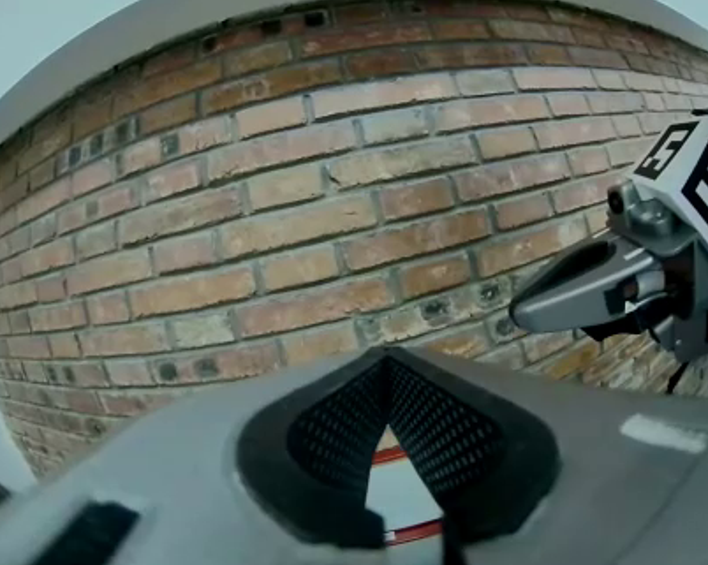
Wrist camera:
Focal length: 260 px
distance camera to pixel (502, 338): 40 cm.
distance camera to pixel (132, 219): 37 cm.
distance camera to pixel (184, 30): 26 cm.
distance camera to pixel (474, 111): 34 cm.
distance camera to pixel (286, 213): 37 cm.
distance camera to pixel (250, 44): 32 cm.
